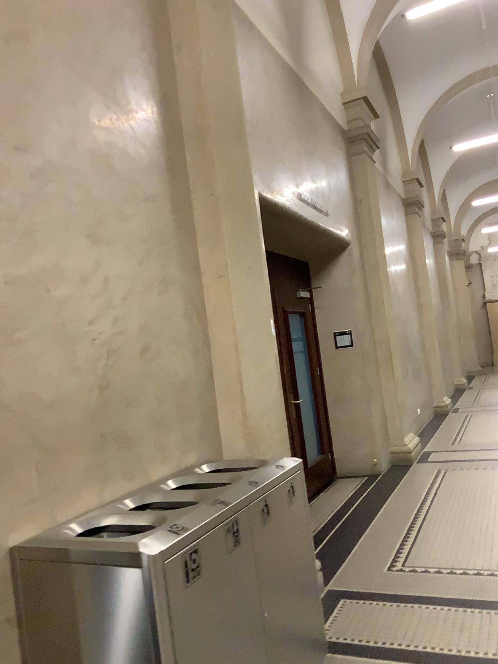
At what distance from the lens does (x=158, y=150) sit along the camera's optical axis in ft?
9.73

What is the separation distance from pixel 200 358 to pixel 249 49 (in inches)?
111

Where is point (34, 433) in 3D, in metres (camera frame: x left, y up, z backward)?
(0.76, -0.36, -1.95)

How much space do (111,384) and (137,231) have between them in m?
0.79

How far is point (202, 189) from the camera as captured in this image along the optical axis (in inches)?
123

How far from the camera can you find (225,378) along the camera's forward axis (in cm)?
313

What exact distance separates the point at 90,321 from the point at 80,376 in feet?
0.79

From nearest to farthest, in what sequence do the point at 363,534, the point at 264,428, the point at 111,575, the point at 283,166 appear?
the point at 111,575
the point at 264,428
the point at 363,534
the point at 283,166

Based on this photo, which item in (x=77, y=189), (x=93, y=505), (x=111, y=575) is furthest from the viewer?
(x=77, y=189)

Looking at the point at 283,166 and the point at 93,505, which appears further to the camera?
the point at 283,166

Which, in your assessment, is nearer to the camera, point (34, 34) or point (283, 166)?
point (34, 34)

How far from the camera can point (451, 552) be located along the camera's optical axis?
3.77 metres

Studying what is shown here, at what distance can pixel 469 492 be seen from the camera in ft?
16.4

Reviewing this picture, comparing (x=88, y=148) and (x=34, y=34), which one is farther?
(x=88, y=148)

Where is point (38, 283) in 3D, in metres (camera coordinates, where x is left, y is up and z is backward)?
(0.79, 0.18, -2.07)

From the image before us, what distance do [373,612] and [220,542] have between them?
1.68 meters

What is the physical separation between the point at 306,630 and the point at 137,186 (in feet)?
7.15

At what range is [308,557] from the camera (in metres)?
2.50

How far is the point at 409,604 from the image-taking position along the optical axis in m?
3.12

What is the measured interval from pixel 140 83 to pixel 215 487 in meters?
2.07

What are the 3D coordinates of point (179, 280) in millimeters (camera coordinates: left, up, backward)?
(382, 269, -2973)

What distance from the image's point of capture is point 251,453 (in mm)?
3096

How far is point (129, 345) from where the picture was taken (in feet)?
8.24
